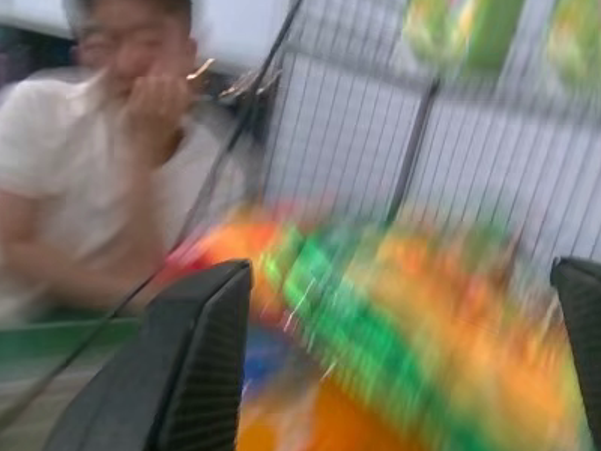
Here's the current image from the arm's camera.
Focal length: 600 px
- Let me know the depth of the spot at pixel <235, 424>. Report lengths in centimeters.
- 8.6 cm
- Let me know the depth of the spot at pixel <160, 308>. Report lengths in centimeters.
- 8.1 cm
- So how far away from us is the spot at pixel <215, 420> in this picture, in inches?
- 3.1 in
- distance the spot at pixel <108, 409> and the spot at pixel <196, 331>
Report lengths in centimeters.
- 1.4 cm
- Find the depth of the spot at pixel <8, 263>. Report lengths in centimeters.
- 93.1 cm
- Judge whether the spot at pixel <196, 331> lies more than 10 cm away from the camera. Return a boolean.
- false
